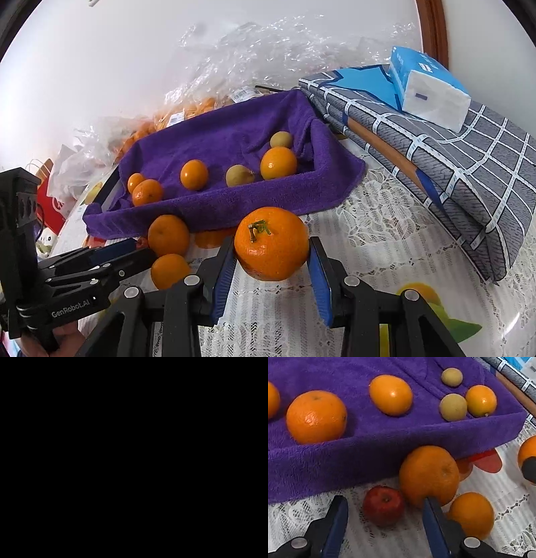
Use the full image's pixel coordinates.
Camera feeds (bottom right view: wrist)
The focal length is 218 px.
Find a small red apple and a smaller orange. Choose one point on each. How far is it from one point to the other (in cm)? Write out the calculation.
Small red apple: pixel (383, 506), depth ≈ 11.7 cm
Smaller orange: pixel (471, 513), depth ≈ 11.5 cm
Gap across the image ≈ 5.2 cm
Depth gap = 11.7 − 11.5 = 0.2 cm
Straight-line distance = √(gap across the image² + depth gap²) = √(5.2² + 0.2²) = 5.2 cm
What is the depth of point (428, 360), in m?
0.268
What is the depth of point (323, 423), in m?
0.131
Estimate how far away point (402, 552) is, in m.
0.119
